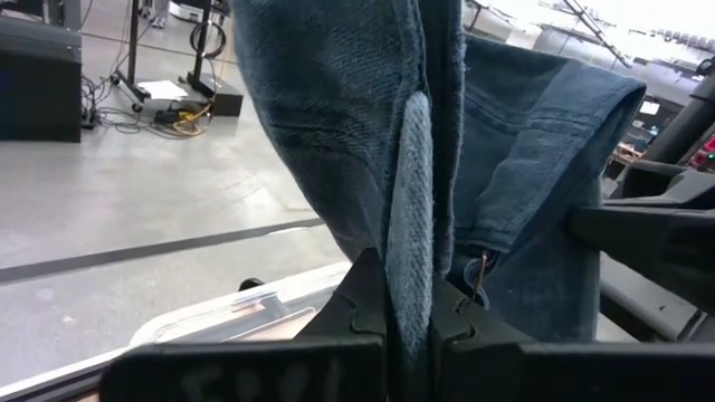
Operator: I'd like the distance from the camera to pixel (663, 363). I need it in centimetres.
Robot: Estimated at 3.7 cm.
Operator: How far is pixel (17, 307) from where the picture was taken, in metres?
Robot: Pixel (17, 307) sits about 1.195 m away.
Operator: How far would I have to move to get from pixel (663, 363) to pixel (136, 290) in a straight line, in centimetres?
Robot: Somewhere around 165.5 cm.
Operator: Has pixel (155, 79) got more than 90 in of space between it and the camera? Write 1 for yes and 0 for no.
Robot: 1
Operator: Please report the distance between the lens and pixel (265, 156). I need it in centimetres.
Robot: 266.6 cm, roughly.
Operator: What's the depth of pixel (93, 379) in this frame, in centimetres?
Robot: About 35.2 cm.
